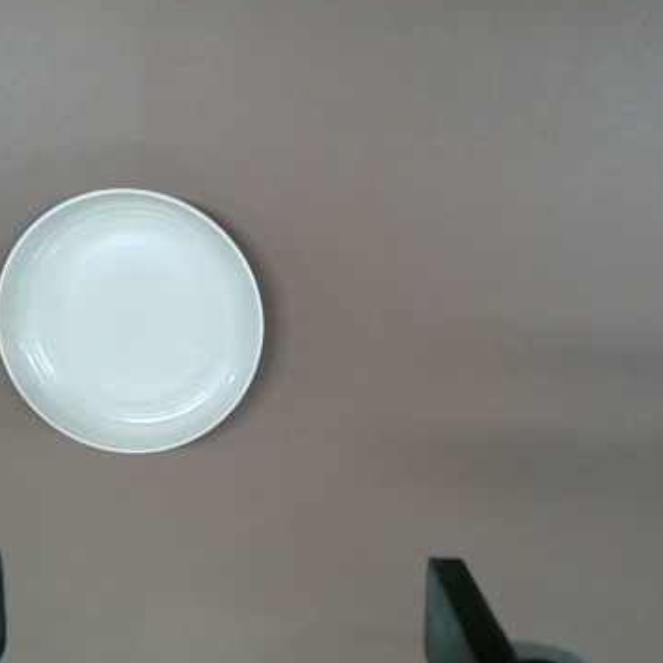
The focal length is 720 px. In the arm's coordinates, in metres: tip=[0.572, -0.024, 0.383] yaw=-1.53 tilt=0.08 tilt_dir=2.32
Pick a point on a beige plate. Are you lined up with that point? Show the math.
Beige plate: at (129, 321)
Going straight down, the gripper lands at: (281, 304)
Offset right in the picture ≈ -0.117 m
Offset up in the picture ≈ -0.012 m
Picture right, in the arm's axes = (cos(yaw), sin(yaw)) = (cos(-1.53), sin(-1.53)) = (0.041, -0.999)
Picture up, in the arm's axes = (-sin(yaw), cos(yaw)) = (0.999, 0.041)
Move = offset right · picture right + offset up · picture up = -0.117 · (0.041, -0.999) + (-0.012) · (0.999, 0.041) = (-0.017, 0.116) m
Goal = tip + move = (0.572, -0.024) + (-0.017, 0.116) = (0.555, 0.092) m
Length of the move = √((-0.017)² + 0.116²) = 0.117 m
Lined up (within 0.02 m)? 0.117 ≥ 0.02, so no
